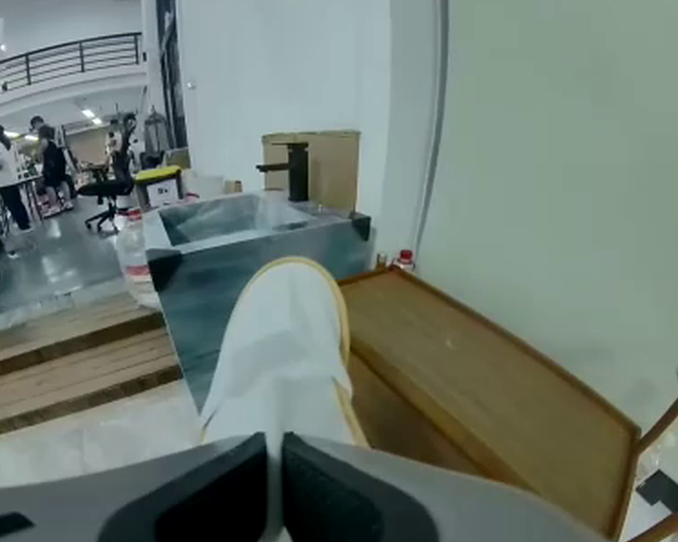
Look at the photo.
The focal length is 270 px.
(1) Checking: how far is pixel [26, 265] from my camera right now?
Solution: 143cm
(2) How far away from the viewer does pixel [274, 138] sit?
Solution: 103cm
(3) Could you work out the distance between pixel [410, 272] and pixel [472, 78]?
Solution: 51cm
(4) distance from camera to pixel [162, 133]?
Solution: 371cm
(5) Along the viewing direction, how far away is pixel [410, 272]?
Solution: 74cm
